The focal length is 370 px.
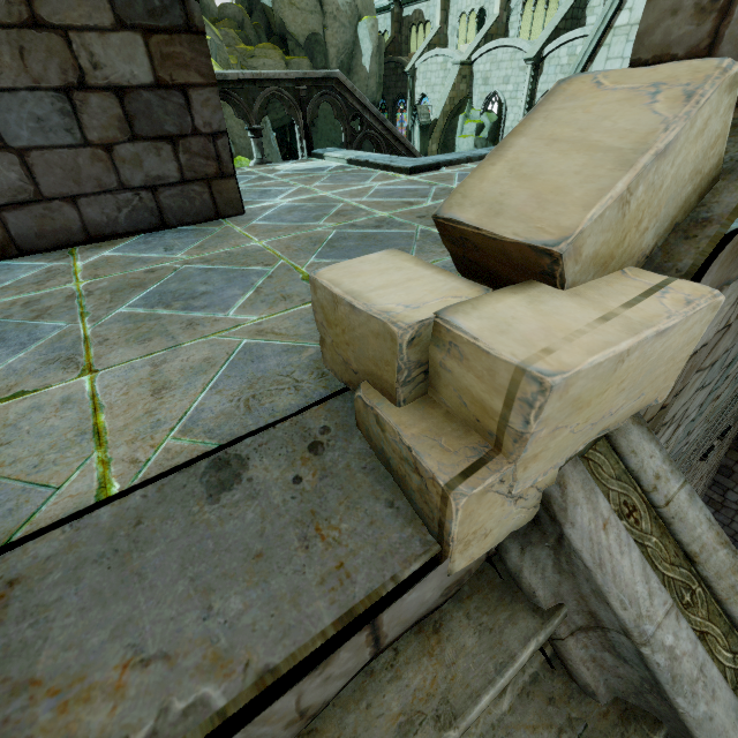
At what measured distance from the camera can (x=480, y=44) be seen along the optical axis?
26.8 metres

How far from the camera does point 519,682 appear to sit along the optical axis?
43.0 inches

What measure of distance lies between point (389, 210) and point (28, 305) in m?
2.79

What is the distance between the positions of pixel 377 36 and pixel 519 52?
11.7 m

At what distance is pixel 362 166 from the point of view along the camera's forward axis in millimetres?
5680

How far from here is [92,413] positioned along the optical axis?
1336 mm

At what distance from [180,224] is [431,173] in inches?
131

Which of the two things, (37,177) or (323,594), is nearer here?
(323,594)

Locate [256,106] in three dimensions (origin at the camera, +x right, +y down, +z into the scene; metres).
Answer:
(-1.80, -4.21, 5.92)

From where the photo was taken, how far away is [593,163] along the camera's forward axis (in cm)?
100

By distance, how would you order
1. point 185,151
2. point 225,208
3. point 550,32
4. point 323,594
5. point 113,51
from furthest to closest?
point 550,32 > point 225,208 > point 185,151 > point 113,51 > point 323,594

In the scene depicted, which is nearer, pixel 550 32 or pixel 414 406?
pixel 414 406

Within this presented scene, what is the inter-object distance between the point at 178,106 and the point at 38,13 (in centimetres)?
84

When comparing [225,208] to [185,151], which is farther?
[225,208]

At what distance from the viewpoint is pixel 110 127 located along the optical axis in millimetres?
2740

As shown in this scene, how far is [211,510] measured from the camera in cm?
99

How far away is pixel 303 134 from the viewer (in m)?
6.53

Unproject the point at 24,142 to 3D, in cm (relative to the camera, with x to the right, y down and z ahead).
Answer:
(-236, -155, 253)

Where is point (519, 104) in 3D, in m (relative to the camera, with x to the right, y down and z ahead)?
(10.33, -18.17, 25.33)

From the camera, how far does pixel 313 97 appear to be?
6367 mm

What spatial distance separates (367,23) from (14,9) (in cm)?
3600

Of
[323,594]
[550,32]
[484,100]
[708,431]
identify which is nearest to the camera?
[323,594]

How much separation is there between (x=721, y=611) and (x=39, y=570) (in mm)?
1869
